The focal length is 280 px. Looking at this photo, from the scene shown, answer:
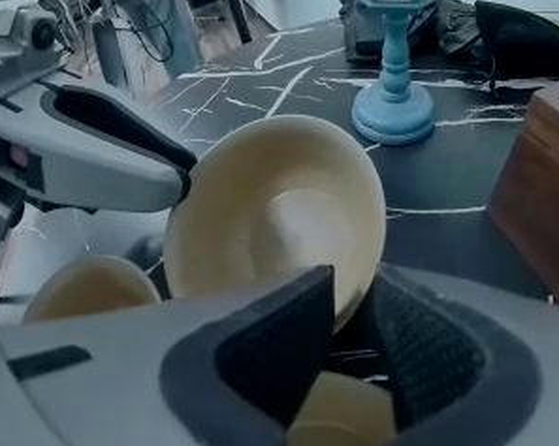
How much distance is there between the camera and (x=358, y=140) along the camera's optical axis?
221 mm

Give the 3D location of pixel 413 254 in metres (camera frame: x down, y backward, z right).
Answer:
(0.023, -0.165, 0.079)

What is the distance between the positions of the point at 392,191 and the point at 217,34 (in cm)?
275.5

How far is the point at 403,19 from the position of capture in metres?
0.14

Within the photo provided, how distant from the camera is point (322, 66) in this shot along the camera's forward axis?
294 mm

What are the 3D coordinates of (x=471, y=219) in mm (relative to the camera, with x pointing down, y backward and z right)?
(4, -160, 122)

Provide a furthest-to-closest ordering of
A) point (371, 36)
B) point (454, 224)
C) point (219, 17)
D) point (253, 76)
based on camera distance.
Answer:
point (219, 17) → point (253, 76) → point (371, 36) → point (454, 224)

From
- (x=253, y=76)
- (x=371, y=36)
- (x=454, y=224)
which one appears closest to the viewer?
(x=454, y=224)

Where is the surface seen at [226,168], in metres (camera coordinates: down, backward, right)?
(-0.030, -0.165, -0.031)

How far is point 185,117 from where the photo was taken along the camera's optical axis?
308mm

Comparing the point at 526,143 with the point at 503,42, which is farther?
the point at 503,42

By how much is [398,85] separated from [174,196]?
0.17 metres

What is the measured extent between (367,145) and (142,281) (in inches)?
7.12

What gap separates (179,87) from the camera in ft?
1.16

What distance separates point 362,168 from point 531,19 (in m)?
0.26

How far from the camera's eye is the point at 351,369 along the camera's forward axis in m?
0.15

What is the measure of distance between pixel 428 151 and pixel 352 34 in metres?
0.17

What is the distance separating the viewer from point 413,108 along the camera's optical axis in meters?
0.19

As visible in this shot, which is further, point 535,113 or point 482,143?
point 482,143

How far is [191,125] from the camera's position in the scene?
297 millimetres

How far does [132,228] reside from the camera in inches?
9.40

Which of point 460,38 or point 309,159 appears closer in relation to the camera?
point 309,159

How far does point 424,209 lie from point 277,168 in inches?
3.95
